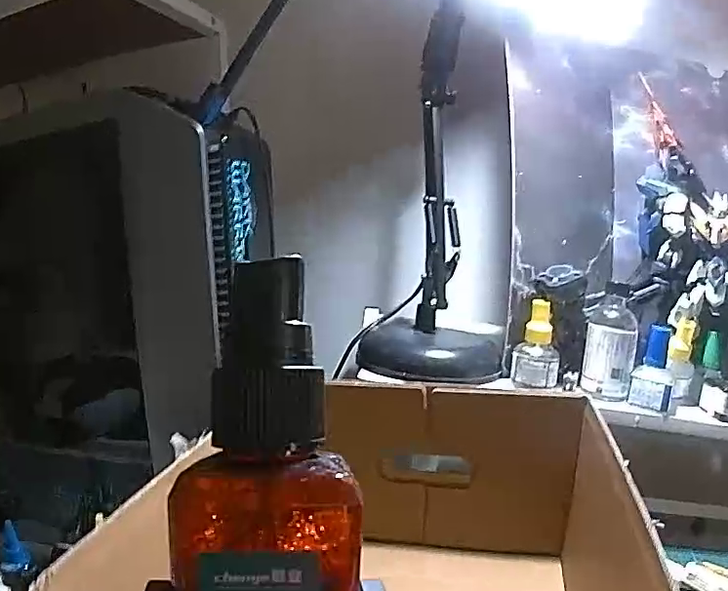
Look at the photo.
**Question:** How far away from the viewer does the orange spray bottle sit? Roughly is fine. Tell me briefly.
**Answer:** The orange spray bottle sits about 93 mm away.

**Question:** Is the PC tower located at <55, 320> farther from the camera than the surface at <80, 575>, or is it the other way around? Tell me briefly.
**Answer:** The PC tower located at <55, 320> is deeper.

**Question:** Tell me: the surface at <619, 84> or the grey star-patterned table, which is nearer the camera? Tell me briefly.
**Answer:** I don't see any grey star-patterned table in this image.

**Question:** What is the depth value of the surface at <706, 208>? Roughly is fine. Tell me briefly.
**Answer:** I'd say 548 mm.

